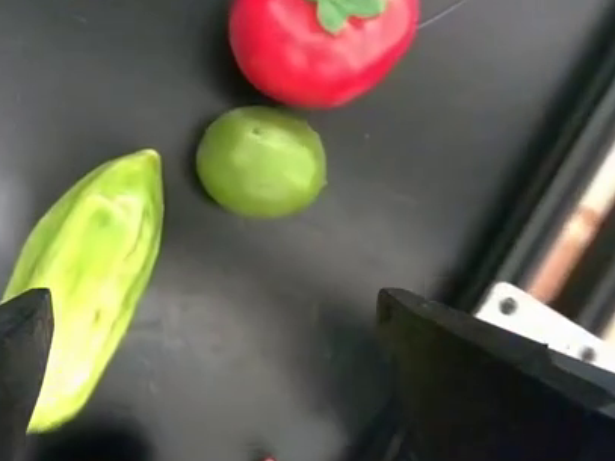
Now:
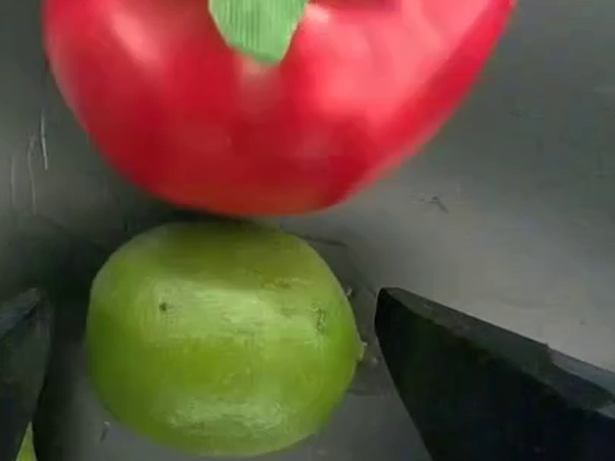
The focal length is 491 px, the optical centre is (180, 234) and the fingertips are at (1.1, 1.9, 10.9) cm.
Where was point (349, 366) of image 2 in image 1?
[320, 182]
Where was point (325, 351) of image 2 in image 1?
[313, 168]
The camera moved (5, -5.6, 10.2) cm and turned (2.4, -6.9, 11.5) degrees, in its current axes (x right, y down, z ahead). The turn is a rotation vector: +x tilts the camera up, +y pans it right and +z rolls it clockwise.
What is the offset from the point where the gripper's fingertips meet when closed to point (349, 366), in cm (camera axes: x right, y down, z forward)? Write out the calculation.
In image 1: (320, 182)
Lens distortion: small
Without the rotation = (320, 182) rotated by (-2.4, 6.9, -11.5) degrees = (373, 167)
Parallax in y = 167 - 366 = -199 px
Pixels from centre = 167 - 234 = -67 px
Depth = (focal length * move down - pixels from centre * move ahead) / parallax = (491 * (-5.6) - (-67) * 10.2) / (-199) = (-2749.6 - (-683.4)) / (-199) = -2066.2 / (-199) = 10.4 cm
Right of the camera = (x - centre x) * depth / focal length = (349 - 180) * 10.4 / 491 = 3.6 cm
Down from the camera = (y - centre y) * depth / focal length = (366 - 234) * 10.4 / 491 = 2.8 cm
From the fingertips = (right, down, depth) - fingertips = (3.6, 2.8, 10.4) - (1.1, 1.9, 10.9) = (2.5, 0.9, -0.5) cm
Would the fingertips close on that exact spot? maybe
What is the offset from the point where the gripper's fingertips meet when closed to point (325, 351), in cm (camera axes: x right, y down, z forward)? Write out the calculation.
In image 1: (313, 168)
Lens distortion: small
Without the rotation = (313, 168) rotated by (-2.4, 6.9, -11.5) degrees = (363, 155)
Parallax in y = 155 - 351 = -196 px
Pixels from centre = 155 - 234 = -79 px
Depth = (focal length * move down - pixels from centre * move ahead) / parallax = (491 * (-5.6) - (-79) * 10.2) / (-196) = (-2749.6 - (-805.8)) / (-196) = -1943.8 / (-196) = 9.9 cm
Right of the camera = (x - centre x) * depth / focal length = (325 - 180) * 9.9 / 491 = 2.9 cm
Down from the camera = (y - centre y) * depth / focal length = (351 - 234) * 9.9 / 491 = 2.4 cm
From the fingertips = (right, down, depth) - fingertips = (2.9, 2.4, 9.9) - (1.1, 1.9, 10.9) = (1.8, 0.5, -1.0) cm
Would the fingertips close on that exact spot? yes
